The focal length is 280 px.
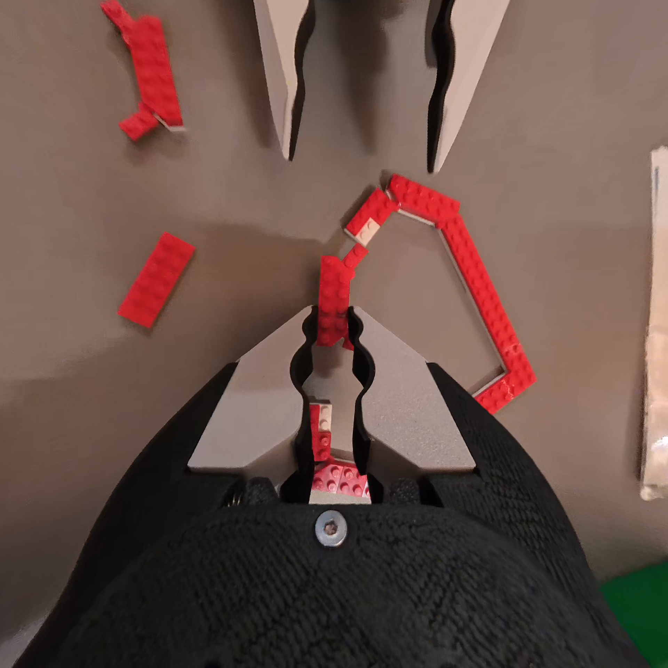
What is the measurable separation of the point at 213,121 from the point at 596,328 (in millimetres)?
301

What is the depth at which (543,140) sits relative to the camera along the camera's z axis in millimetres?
205

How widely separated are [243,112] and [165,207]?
6.9 centimetres

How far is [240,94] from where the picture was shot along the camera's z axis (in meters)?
0.155

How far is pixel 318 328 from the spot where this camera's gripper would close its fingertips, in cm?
1.5

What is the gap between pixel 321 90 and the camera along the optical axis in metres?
0.166

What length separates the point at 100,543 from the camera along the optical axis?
52 millimetres

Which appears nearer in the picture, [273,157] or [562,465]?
[273,157]

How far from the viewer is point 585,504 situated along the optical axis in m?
0.220

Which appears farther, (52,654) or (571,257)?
(571,257)

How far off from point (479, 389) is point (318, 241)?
0.148m

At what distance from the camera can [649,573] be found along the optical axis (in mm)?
228

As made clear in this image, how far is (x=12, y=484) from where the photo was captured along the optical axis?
0.133m

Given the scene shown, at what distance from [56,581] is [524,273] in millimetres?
327

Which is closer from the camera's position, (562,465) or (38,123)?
(38,123)

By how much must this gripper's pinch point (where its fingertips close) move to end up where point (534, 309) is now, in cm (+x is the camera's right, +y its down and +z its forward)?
(14.8, -0.4, 5.2)

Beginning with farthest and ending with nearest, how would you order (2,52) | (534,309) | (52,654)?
1. (534,309)
2. (2,52)
3. (52,654)

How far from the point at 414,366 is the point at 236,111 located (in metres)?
0.168

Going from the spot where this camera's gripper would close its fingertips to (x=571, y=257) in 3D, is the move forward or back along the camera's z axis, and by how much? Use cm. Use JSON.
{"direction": "forward", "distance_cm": 6.0}

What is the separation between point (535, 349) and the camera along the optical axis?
0.206 m

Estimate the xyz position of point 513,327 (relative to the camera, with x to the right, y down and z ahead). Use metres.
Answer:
(0.129, -0.005, 0.202)

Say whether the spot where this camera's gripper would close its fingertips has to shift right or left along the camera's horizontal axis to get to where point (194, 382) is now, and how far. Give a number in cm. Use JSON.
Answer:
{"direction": "left", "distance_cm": 7.5}

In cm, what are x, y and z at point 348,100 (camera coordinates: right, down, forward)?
(0.9, -14.1, 17.0)

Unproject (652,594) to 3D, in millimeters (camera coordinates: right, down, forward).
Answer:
(239, 195, 210)

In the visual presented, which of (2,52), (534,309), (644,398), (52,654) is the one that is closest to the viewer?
(52,654)

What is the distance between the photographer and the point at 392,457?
6.7 cm

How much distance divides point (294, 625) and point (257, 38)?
0.788ft
